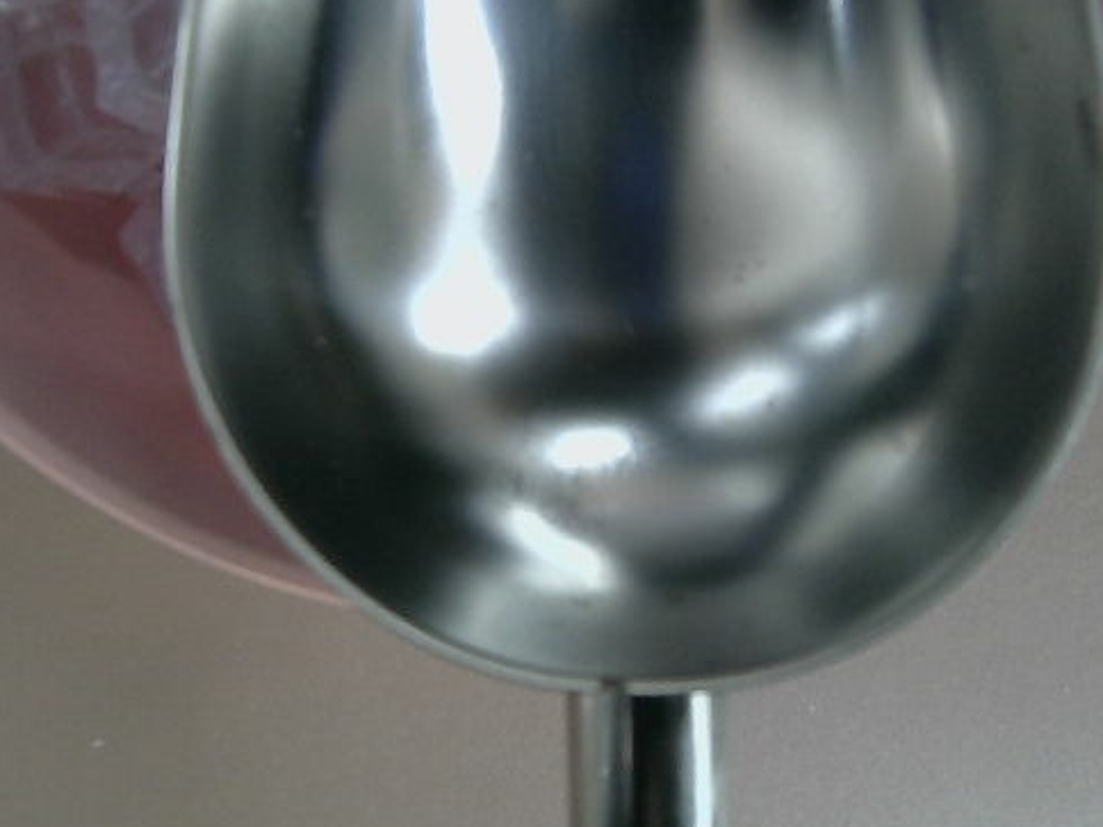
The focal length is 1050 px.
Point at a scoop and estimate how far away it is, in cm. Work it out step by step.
Location: (646, 197)
Opposite edges: (185, 350), (1101, 350)
Apparent size = 1101 - 185 = 916 px
Physical size: about 10.0 cm
Distance from the camera = focal length * physical size / apparent size = 1050 * 10.0 / 916 = 11.5 cm
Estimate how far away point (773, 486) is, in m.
0.121
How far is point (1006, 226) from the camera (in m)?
0.120
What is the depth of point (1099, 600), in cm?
26.9
